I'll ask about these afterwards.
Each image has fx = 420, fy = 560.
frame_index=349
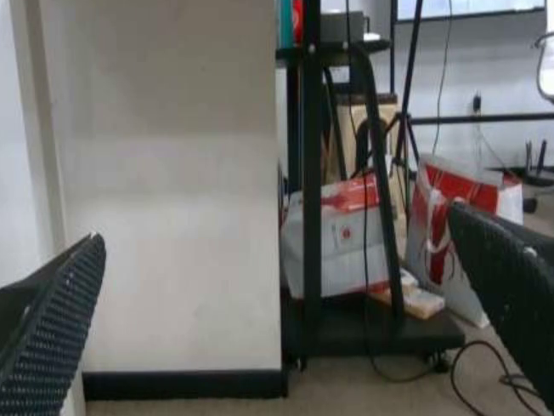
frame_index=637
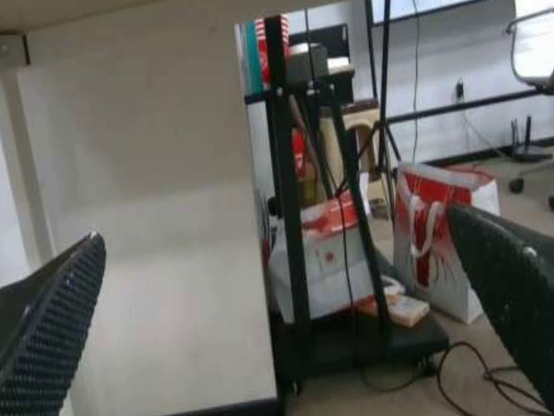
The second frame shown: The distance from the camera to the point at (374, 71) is 105.7 inches.
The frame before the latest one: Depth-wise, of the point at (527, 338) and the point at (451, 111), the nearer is the point at (527, 338).
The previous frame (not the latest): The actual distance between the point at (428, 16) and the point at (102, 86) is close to 90.2 inches.
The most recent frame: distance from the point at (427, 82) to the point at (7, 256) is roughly 108.7 inches
